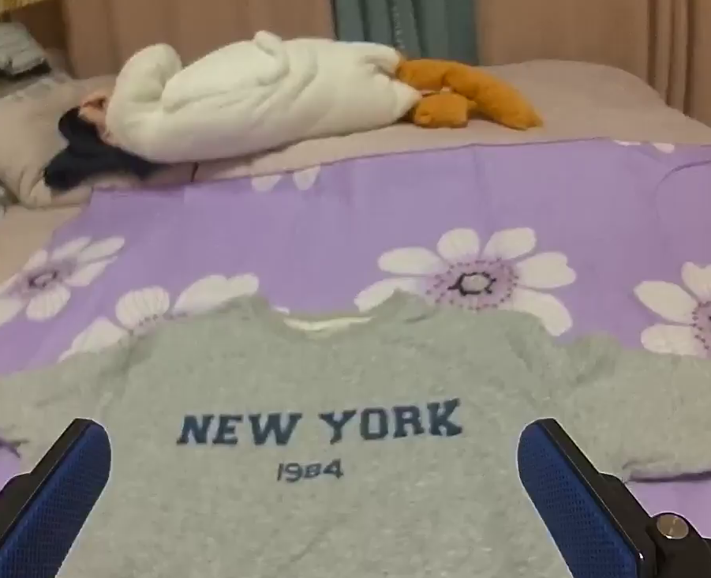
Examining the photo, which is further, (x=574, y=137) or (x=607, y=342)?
(x=574, y=137)

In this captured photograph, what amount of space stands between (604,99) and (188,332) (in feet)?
3.428

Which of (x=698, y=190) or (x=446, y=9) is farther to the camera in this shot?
(x=446, y=9)

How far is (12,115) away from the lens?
0.864 m

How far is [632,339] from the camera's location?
0.410 metres

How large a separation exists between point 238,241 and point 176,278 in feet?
0.356

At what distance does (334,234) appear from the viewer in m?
0.637

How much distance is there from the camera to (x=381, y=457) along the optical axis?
1.083 ft

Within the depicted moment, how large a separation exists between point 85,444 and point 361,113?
791 mm

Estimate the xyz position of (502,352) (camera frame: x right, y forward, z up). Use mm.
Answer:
(127, 406, -55)

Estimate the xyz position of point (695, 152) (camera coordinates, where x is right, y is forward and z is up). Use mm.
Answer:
(559, 632, 217)

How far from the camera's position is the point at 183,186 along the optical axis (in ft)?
2.644

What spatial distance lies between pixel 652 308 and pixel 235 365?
42.4cm

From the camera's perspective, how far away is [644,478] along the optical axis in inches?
10.91

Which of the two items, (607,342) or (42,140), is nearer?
(607,342)

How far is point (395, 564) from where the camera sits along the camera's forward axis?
0.256m

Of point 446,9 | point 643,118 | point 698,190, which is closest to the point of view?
point 698,190

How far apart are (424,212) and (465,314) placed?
234 millimetres

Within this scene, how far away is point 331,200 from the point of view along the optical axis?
2.340 ft

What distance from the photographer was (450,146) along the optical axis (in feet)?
2.340

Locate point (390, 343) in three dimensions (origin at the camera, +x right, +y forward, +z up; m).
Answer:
(0.031, 0.438, -0.049)

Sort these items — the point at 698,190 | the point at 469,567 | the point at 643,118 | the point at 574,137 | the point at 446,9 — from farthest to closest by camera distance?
1. the point at 446,9
2. the point at 643,118
3. the point at 574,137
4. the point at 698,190
5. the point at 469,567

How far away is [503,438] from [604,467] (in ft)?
0.254
